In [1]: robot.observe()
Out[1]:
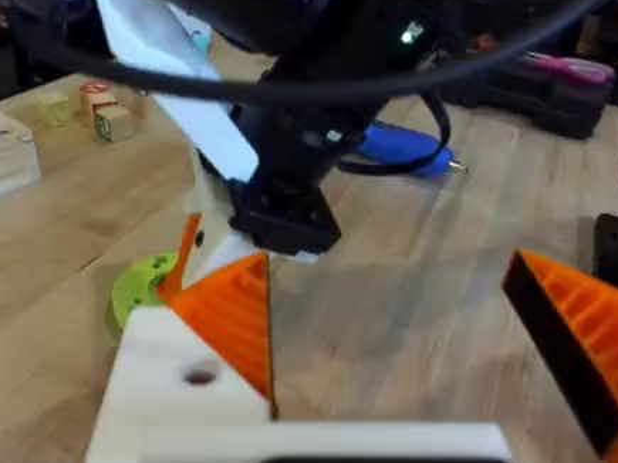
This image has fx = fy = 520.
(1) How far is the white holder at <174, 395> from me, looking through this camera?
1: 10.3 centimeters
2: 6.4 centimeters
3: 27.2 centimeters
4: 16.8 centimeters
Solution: 1
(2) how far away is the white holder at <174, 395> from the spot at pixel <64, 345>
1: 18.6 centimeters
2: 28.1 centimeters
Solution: 2
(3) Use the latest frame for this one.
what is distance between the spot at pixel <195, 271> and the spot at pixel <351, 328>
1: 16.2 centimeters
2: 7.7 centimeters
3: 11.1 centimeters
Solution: 1
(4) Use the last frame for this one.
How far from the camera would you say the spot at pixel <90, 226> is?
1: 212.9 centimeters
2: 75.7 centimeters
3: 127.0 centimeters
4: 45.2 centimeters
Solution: 4
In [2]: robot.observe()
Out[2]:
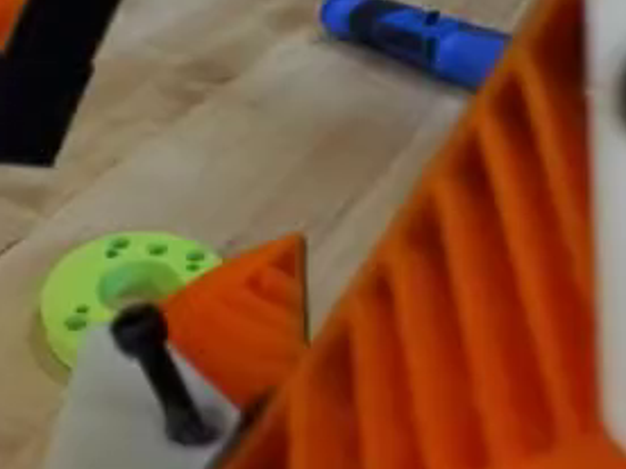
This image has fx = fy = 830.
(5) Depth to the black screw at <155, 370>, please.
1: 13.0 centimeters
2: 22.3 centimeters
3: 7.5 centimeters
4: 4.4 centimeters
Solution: 1
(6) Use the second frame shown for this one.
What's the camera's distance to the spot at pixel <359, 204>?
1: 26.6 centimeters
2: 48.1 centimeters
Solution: 2
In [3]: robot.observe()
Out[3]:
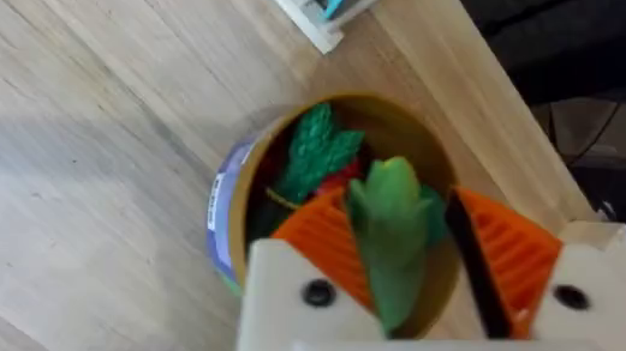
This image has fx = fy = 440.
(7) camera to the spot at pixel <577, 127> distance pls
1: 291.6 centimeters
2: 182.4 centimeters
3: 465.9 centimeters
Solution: 2
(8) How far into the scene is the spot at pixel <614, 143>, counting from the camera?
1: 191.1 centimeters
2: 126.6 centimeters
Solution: 1
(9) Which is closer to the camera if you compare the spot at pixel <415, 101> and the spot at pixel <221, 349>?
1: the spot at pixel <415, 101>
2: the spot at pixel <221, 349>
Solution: 2
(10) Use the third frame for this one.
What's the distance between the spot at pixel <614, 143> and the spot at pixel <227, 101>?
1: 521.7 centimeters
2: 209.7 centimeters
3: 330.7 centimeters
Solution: 2
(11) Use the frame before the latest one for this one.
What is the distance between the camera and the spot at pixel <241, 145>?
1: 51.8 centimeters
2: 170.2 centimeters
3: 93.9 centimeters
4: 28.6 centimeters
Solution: 1
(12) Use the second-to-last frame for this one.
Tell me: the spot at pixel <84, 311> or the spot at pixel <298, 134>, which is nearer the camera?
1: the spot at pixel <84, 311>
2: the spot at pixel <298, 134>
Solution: 1
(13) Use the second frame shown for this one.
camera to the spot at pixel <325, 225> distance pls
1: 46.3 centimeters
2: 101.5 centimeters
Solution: 1
